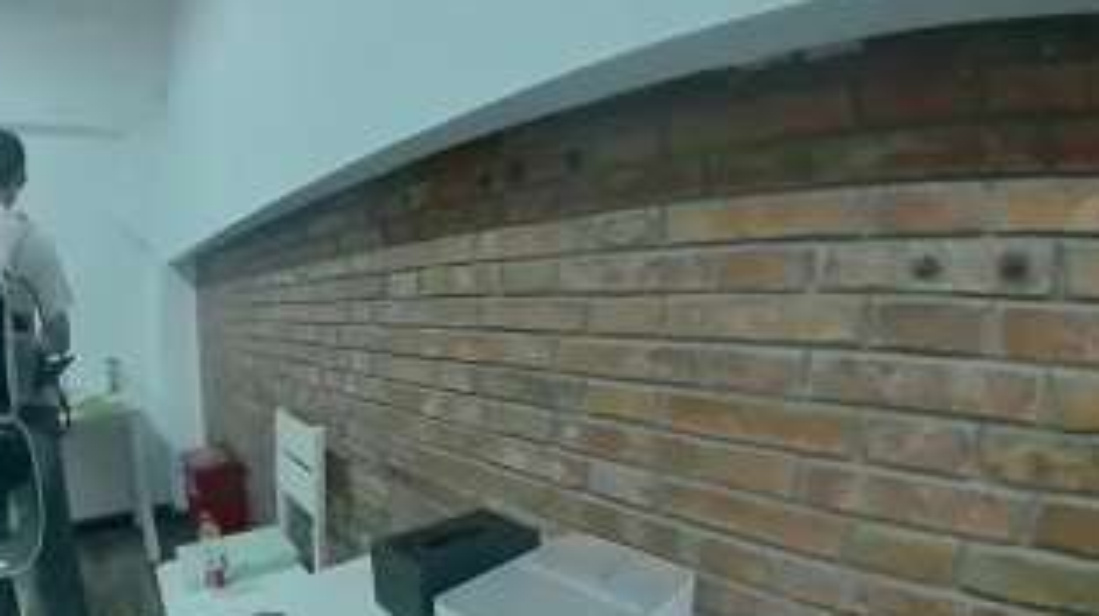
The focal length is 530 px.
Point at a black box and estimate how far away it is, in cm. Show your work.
Location: (460, 547)
Edges: (376, 589), (535, 536)
Size in the image = sqrt((535 - 376)^2 + (589 - 536)^2) = 168 px
Real size: about 22.3 cm
Distance = focal length * real size / size in the image = 530 * 22.3 / 168 = 70.4 cm
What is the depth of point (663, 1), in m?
0.45
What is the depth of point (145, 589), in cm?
189.0
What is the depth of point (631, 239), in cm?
67.4
